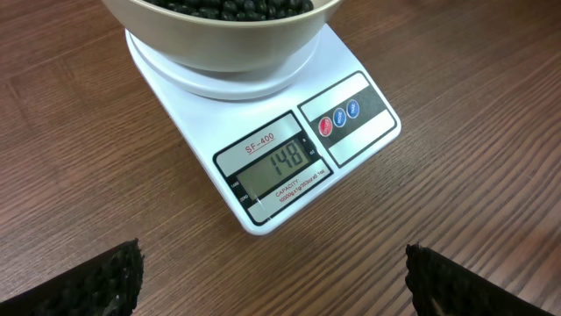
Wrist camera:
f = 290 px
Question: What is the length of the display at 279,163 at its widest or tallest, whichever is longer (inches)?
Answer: 2.0 inches

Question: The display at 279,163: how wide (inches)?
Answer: 0.8 inches

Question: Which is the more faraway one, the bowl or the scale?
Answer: the scale

